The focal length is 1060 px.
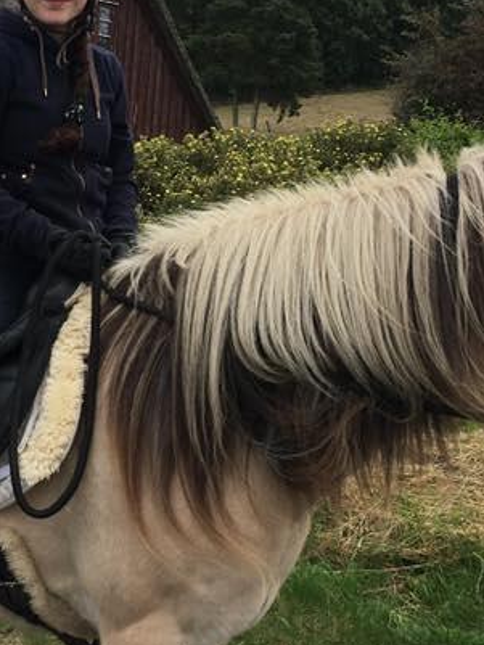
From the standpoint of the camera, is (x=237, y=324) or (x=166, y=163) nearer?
(x=237, y=324)

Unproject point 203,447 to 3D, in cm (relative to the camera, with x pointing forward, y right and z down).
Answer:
(236, -9, 28)

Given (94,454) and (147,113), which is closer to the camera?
(94,454)

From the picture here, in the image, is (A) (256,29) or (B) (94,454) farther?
(A) (256,29)

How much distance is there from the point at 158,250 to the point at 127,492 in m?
0.60

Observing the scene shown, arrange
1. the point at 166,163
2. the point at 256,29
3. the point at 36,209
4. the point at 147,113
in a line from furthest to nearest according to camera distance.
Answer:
the point at 256,29 → the point at 147,113 → the point at 166,163 → the point at 36,209

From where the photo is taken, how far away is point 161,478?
2.38 m

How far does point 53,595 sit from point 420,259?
119 cm

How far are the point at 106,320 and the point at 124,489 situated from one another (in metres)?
0.43

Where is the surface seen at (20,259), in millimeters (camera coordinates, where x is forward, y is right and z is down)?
(2717, -579, -164)

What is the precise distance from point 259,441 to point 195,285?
380mm

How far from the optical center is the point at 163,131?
2552cm

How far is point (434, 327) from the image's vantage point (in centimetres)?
222

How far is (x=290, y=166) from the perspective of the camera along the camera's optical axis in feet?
26.6

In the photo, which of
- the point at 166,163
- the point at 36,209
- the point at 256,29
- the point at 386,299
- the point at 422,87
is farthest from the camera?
the point at 256,29

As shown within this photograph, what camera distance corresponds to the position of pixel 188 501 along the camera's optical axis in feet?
7.73

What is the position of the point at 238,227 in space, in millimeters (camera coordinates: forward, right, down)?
(2464, -10, -220)

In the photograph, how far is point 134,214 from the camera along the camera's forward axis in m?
3.08

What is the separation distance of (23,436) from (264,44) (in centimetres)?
4420

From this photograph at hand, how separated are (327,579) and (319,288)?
9.25 feet

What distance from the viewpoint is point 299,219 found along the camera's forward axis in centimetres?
239

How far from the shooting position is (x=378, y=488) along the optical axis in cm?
253

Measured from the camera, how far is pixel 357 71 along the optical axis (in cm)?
5494
